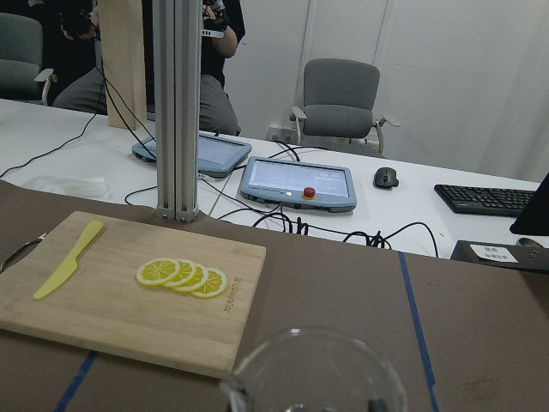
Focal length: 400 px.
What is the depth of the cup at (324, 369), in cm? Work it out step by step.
Physical span ≈ 19.4 cm
Edges: (233, 369), (394, 369)
Span in the image = 394 - 233 = 161 px
Depth = focal length · physical span / span in the image = 400 · 19.4 / 161 = 48.2 cm
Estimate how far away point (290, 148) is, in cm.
129.6
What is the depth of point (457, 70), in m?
2.336
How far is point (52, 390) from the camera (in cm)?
41.4
